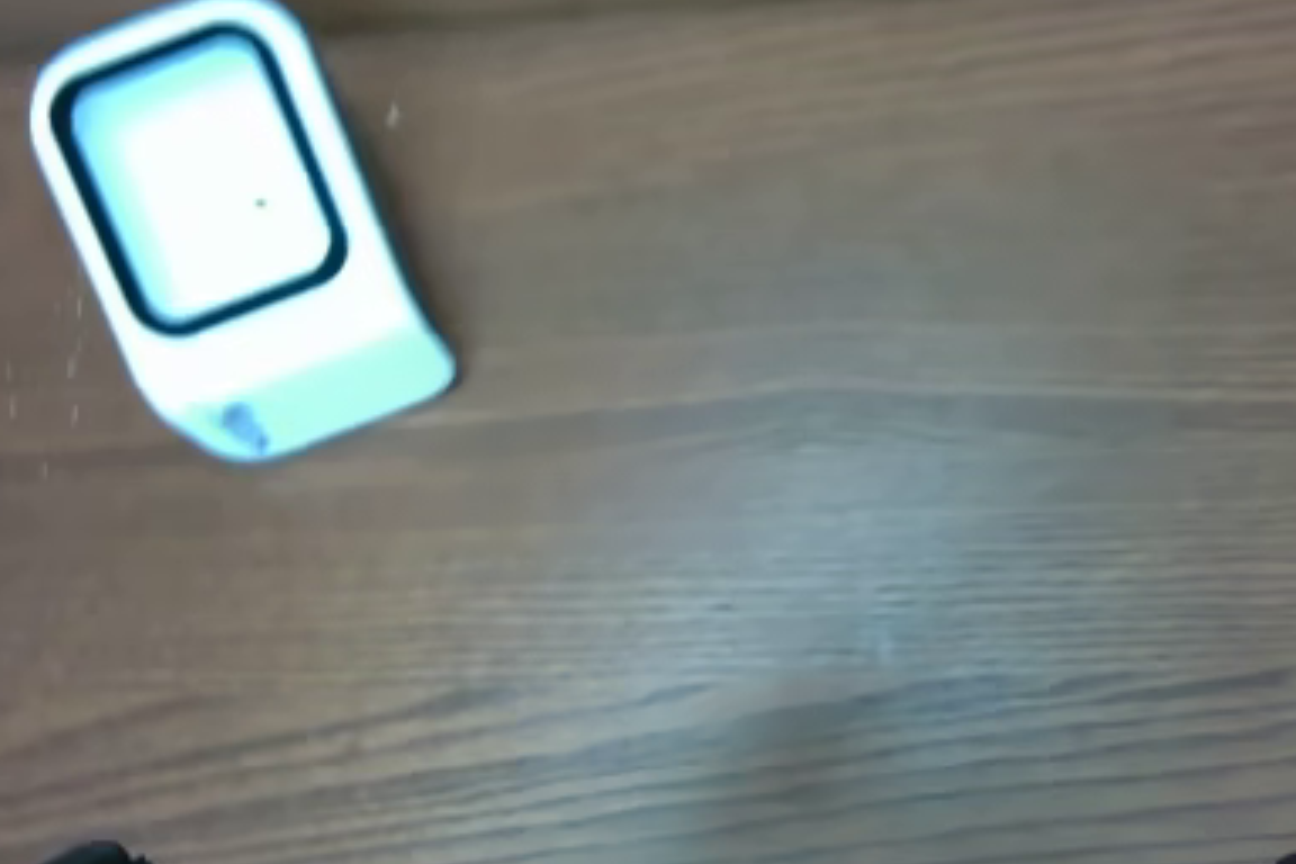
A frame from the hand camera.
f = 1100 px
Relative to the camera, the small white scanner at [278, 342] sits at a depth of 13.3 inches.
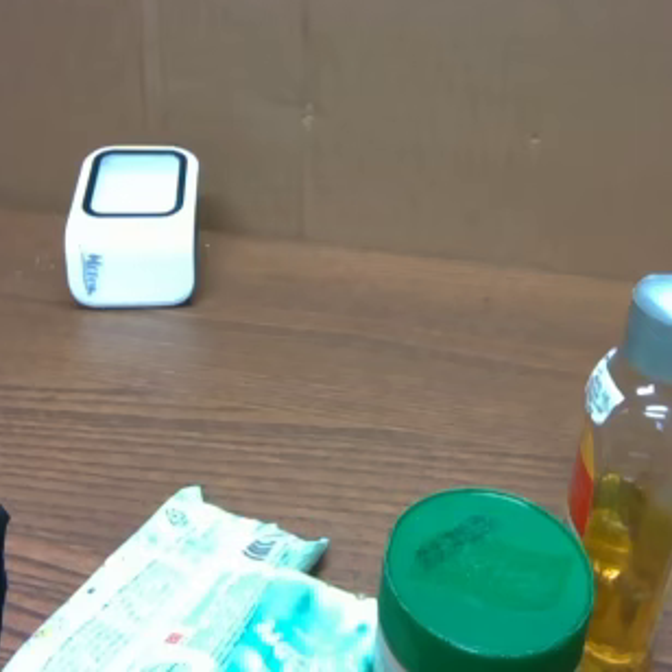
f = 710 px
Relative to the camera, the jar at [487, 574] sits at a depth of 8.2 inches.
